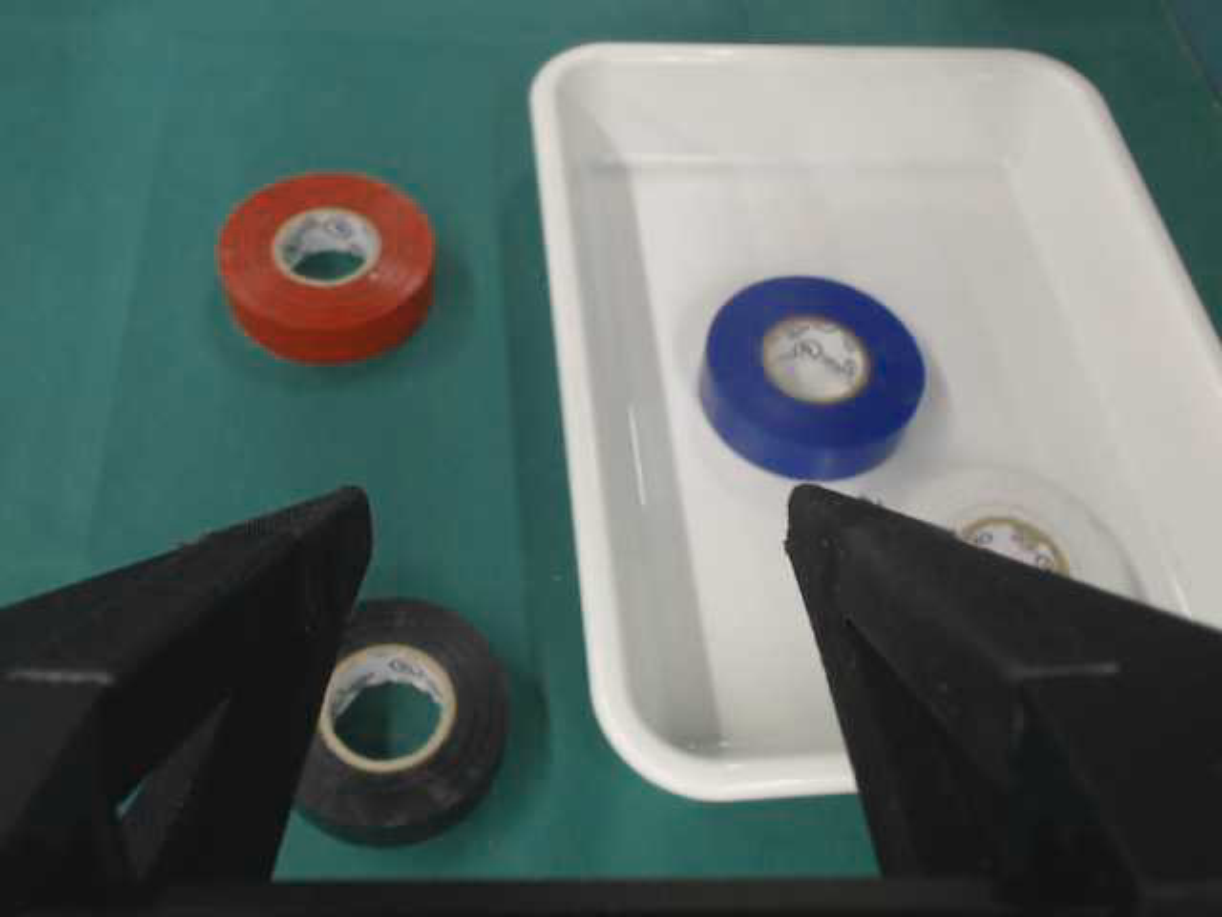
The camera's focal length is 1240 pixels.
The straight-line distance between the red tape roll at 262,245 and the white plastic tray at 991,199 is 27.8 cm.
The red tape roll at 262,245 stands 1.8 cm high.
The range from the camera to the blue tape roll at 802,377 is 41.8 cm.
